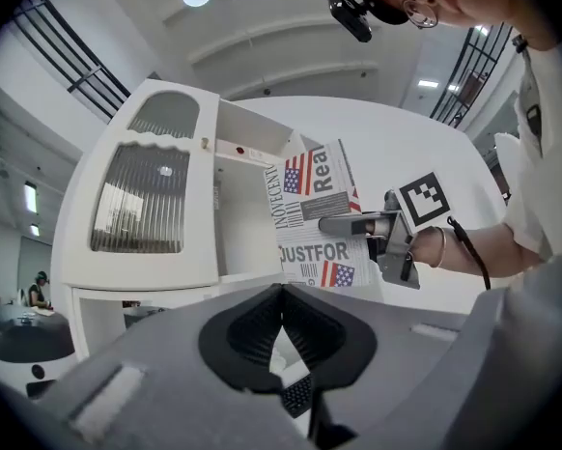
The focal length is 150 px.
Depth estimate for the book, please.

It's 26.7 cm away.

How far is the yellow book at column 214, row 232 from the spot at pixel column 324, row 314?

I can't see the yellow book here.

